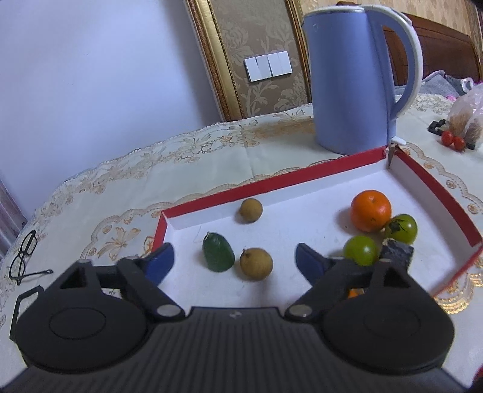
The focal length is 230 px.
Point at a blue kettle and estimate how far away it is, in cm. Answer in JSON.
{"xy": [356, 108], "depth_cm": 27.2}
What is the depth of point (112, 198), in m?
0.414
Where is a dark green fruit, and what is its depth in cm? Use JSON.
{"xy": [219, 254], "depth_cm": 20.5}
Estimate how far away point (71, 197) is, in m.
0.487
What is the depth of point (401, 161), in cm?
23.1
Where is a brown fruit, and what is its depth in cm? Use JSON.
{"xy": [255, 261], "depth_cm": 18.7}
